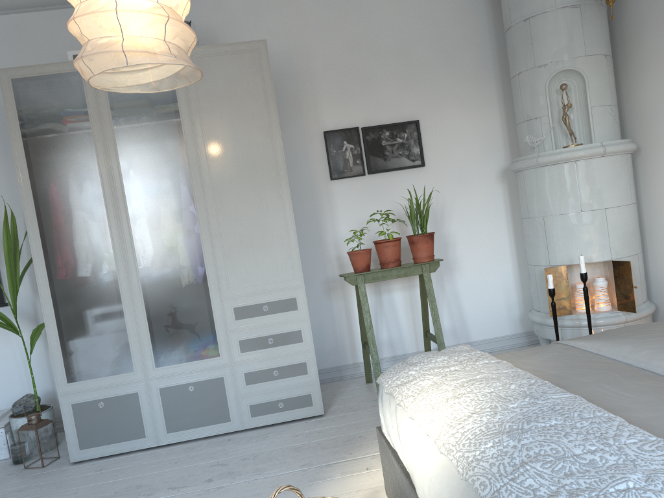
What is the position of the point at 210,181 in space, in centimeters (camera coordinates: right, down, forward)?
(-68, -44, 321)

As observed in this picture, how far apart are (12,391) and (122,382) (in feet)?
3.84

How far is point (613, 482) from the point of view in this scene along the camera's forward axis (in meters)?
1.00

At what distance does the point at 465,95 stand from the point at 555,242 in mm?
1275

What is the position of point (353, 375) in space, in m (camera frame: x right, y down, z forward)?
(0.15, 0.82, 4.08)

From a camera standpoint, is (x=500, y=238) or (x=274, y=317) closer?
(x=274, y=317)

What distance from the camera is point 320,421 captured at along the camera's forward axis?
10.7ft

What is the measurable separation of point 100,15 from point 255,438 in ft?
7.74

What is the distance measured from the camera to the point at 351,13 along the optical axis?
400 centimetres

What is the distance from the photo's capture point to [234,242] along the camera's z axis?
10.6ft

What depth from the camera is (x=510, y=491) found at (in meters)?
1.08

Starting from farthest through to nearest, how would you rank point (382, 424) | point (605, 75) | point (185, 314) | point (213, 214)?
point (185, 314), point (605, 75), point (213, 214), point (382, 424)

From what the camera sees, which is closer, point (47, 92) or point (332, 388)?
point (332, 388)

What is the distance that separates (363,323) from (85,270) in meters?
3.21

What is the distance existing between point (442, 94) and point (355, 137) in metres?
0.71

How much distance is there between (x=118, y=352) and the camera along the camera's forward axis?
18.1 feet

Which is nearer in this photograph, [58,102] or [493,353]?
[493,353]

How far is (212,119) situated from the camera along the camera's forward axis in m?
3.20

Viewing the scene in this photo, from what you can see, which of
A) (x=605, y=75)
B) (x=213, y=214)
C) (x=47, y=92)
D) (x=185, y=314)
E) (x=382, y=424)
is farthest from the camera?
(x=47, y=92)

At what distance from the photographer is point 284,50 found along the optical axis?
156 inches

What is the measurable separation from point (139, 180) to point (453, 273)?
10.9ft

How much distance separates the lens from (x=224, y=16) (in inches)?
153

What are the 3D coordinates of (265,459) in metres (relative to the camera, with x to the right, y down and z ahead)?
(-0.33, 0.99, 2.86)
